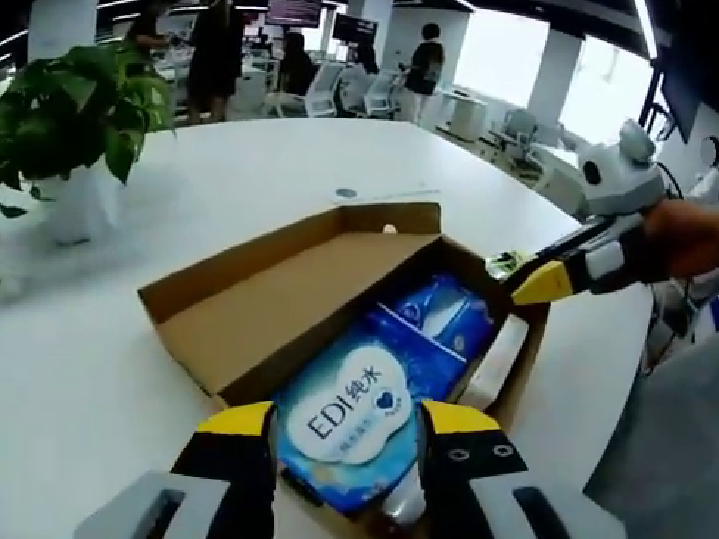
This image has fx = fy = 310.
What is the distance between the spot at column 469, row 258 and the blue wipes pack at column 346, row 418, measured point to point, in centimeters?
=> About 21.9 centimeters.
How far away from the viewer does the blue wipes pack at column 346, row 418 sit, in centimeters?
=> The camera is 22.2 centimeters from the blue wipes pack at column 346, row 418.
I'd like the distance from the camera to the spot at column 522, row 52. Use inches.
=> Depth: 149.8 inches.
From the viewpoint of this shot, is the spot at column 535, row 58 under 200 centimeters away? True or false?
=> false
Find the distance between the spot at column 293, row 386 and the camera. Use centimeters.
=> Somewhere near 23.0 centimeters.
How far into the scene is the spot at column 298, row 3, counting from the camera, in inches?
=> It's roughly 92.4 inches from the lens.
